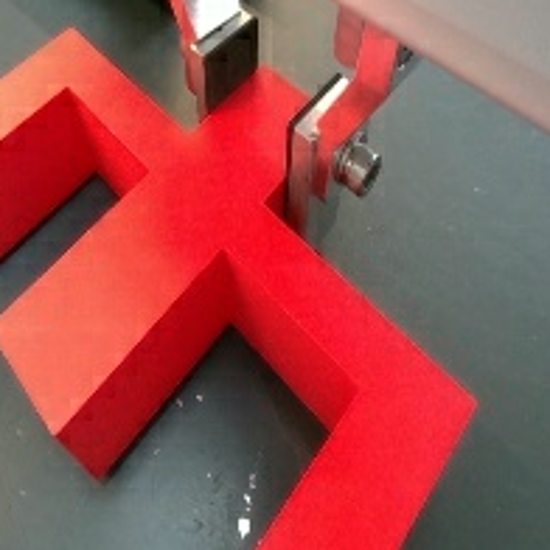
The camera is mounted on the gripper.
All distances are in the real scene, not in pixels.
The distance separating the spot at pixel (301, 223) and the spot at pixel (315, 108) is roughly 1.1 inches.
Of the spot at pixel (259, 166) and the spot at pixel (332, 489), the one farther from the camera is the spot at pixel (259, 166).
The picture puts the spot at pixel (315, 108) at a depth of 4.9 inches.
Comparing the spot at pixel (301, 223) with the spot at pixel (523, 195), the nearer to the camera is the spot at pixel (301, 223).
By my estimate, the spot at pixel (217, 408) is 5.2 inches from the camera.
The real-world distance between the spot at pixel (523, 195) and the spot at pixel (332, 489) is approximately 4.8 inches.
The picture puts the spot at pixel (186, 411) at a depth of 5.1 inches.
In the real scene, the spot at pixel (259, 166) and the spot at pixel (217, 408) are separated by 2.3 inches, point to point.
